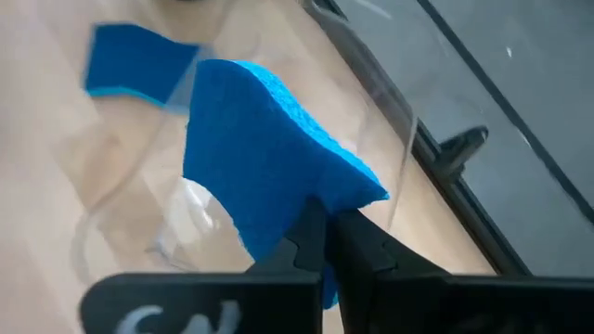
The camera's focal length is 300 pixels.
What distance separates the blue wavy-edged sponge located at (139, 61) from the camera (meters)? 0.275
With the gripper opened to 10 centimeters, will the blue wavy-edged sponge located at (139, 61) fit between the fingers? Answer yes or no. Yes.
